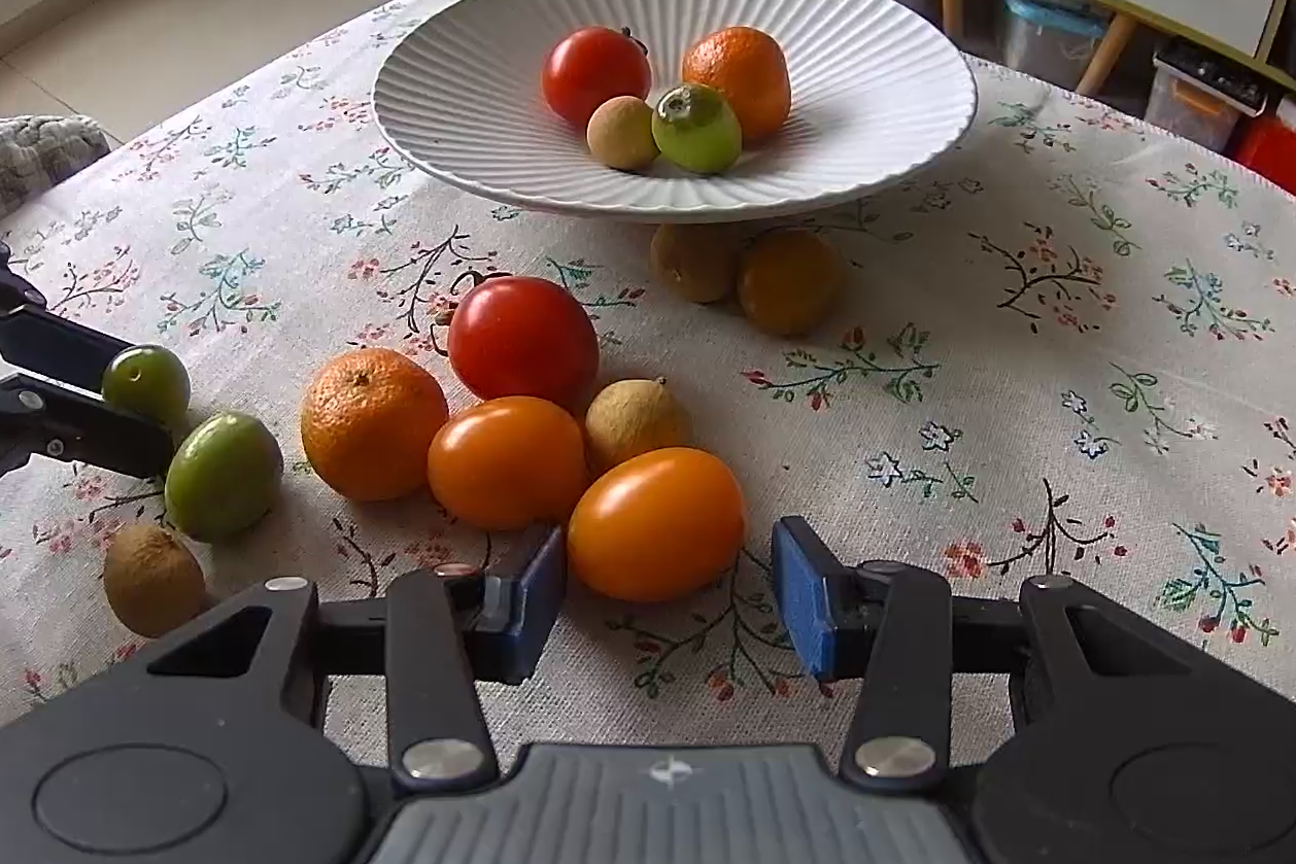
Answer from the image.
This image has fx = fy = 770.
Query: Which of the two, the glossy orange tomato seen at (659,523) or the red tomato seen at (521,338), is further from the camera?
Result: red tomato
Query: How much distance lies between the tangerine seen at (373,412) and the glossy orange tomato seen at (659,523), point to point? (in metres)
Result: 0.068
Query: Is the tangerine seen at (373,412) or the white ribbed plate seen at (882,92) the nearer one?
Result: tangerine
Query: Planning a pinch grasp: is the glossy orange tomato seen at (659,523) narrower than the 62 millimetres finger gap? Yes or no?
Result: yes
